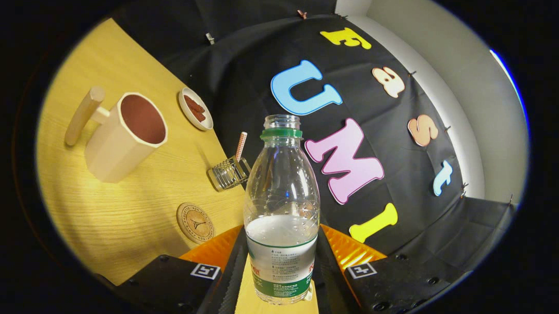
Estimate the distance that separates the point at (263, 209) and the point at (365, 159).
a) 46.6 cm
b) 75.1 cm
b
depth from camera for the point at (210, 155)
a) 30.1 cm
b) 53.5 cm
b
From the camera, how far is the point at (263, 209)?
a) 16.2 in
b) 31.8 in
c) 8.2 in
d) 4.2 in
d
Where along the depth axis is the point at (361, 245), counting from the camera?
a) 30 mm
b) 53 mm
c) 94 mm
c
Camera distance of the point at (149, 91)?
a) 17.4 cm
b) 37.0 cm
b
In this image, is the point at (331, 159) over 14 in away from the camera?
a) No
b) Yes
b
